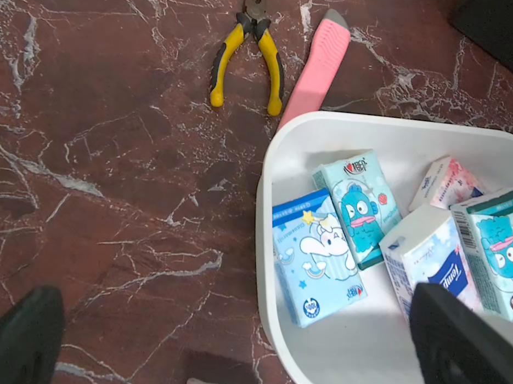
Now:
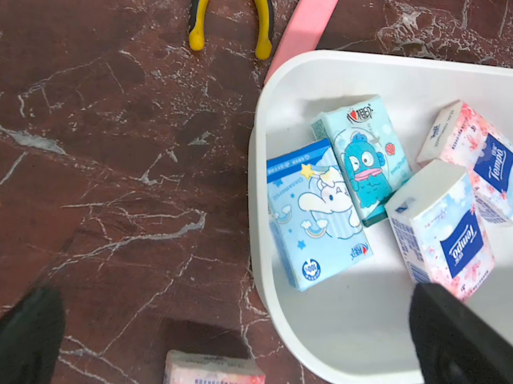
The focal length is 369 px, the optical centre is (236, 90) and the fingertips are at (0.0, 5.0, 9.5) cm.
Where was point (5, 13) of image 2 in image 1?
[55, 73]
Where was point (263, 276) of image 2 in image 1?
[268, 312]
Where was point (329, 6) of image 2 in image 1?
[332, 69]
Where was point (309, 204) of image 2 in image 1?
[309, 247]
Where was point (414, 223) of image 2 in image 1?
[404, 259]
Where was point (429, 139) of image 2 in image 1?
[420, 190]
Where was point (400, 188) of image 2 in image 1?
[392, 229]
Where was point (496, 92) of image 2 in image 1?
[479, 150]
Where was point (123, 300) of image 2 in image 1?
[149, 330]
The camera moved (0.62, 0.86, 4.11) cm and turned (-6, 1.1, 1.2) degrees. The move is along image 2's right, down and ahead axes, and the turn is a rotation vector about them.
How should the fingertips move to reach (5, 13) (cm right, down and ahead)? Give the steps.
Match in image 1: (55, 73)
Lens distortion: small
Corrected for the turn = (55, 73) rotated by (6, -1.1, -1.2) degrees = (44, 38)
Disparity in x = 44 − 5 = 39 px
Pixels from centre = 44 − 236 = -192 px
Depth = (focal length × move right − pixels from centre × move ahead) / disparity = (369 × 0.62 − (-192) × 4.11) / 39 = (228.78 − (-789.12)) / 39 = 1017.9 / 39 = 26.1 cm
Right of the camera ≈ -16.3 cm
Down from the camera ≈ -5.1 cm
Offset = (right, down, depth) − fingertips = (-16.3, -5.1, 26.1) − (0.0, 5.0, 9.5) = (-16.3, -10.1, 16.6) cm
Between the fingers? no
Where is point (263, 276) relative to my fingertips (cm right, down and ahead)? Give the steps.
Match in image 1: (268, 312)
Lens distortion: small, but non-square pixels can throw off triangulation
Depth ≈ 17.6 cm
Right of the camera ≈ 1.3 cm
Down from the camera ≈ 8.3 cm
Offset = (right, down, depth) − fingertips = (1.3, 8.3, 17.6) − (0.0, 5.0, 9.5) = (1.3, 3.3, 8.1) cm
Between the fingers? no
